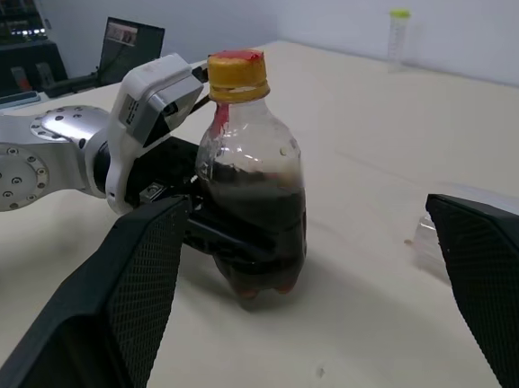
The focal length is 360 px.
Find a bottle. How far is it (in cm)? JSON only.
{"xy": [247, 168], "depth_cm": 18.7}
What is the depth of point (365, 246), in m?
0.298
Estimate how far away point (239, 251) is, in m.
0.208
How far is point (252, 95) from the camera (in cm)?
17.7
